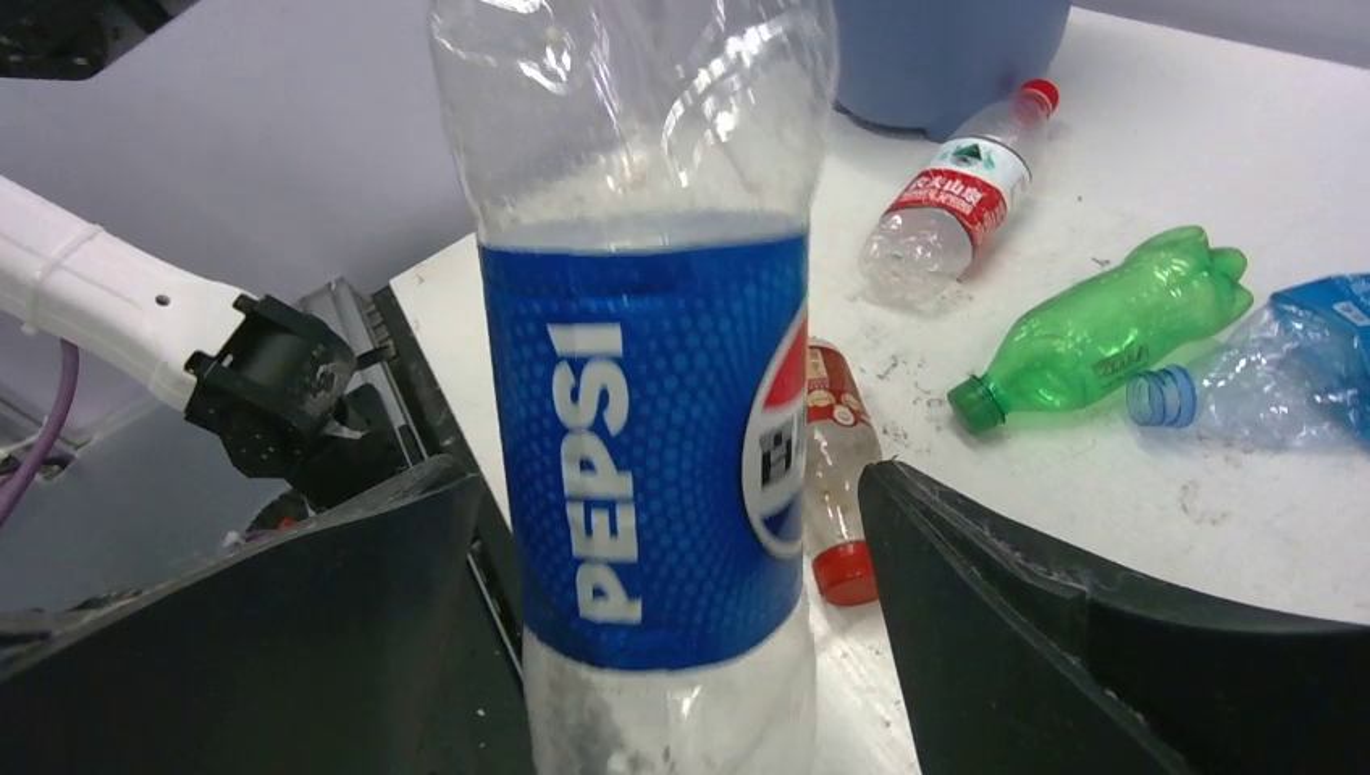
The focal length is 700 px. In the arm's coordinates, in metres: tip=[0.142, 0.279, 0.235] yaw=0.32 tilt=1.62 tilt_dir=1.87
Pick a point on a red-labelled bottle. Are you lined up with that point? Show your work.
Red-labelled bottle: pixel (844, 443)
Where the gripper would land if it went straight down: (665, 472)
Error right in the image ≈ 0.040 m
Error up in the image ≈ 0.140 m
Image right, in the arm's axes = (cos(yaw), sin(yaw)) = (cos(0.32), sin(0.32)) = (0.949, 0.315)
Image up, in the arm's axes = (-sin(yaw), cos(yaw)) = (-0.315, 0.949)
Move = error right × image right + error up × image up = 0.040 × (0.949, 0.315) + 0.140 × (-0.315, 0.949) = (-0.006, 0.145) m
New position = tip + move = (0.142, 0.279) + (-0.006, 0.145) = (0.136, 0.424) m
Distance to move = √((-0.006)² + 0.145²) = 0.145 m
Lined up (within 0.02 m)? 0.145 ≥ 0.02, so no
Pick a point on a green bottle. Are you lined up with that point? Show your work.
Green bottle: pixel (1096, 335)
Where the gripper would land if it went straight down: (665, 472)
Error right in the image ≈ 0.178 m
Error up in the image ≈ 0.178 m
Image right, in the arm's axes = (cos(yaw), sin(yaw)) = (cos(0.32), sin(0.32)) = (0.949, 0.315)
Image up, in the arm's axes = (-sin(yaw), cos(yaw)) = (-0.315, 0.949)
Move = error right × image right + error up × image up = 0.178 × (0.949, 0.315) + 0.178 × (-0.315, 0.949) = (0.113, 0.225) m
New position = tip + move = (0.142, 0.279) + (0.113, 0.225) = (0.255, 0.504) m
Distance to move = √(0.113² + 0.225²) = 0.252 m
Lined up (within 0.02 m)? 0.252 ≥ 0.02, so no
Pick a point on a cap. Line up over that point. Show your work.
Cap: pixel (844, 572)
Where the gripper would land if it went straight down: (665, 472)
Error right in the image ≈ 0.027 m
Error up in the image ≈ 0.073 m, after correcting for the viewing angle (in raw pixels, the point is below the landing spot)
Image right, in the arm's axes = (cos(yaw), sin(yaw)) = (cos(0.32), sin(0.32)) = (0.949, 0.315)
Image up, in the arm's axes = (-sin(yaw), cos(yaw)) = (-0.315, 0.949)
Move = error right × image right + error up × image up = 0.027 × (0.949, 0.315) + 0.073 × (-0.315, 0.949) = (0.003, 0.078) m
New position = tip + move = (0.142, 0.279) + (0.003, 0.078) = (0.145, 0.357) m
Distance to move = √(0.003² + 0.078²) = 0.078 m
Already lined up (within 0.02 m)? 0.078 ≥ 0.02, so no
